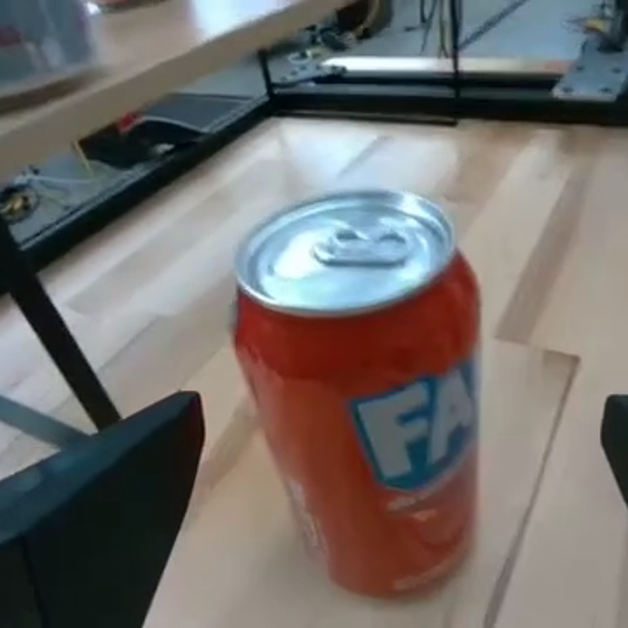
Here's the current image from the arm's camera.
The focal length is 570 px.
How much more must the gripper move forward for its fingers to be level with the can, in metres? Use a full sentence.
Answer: Measured along the approach axis, the fingertips are short of the can by 0.015 meters.
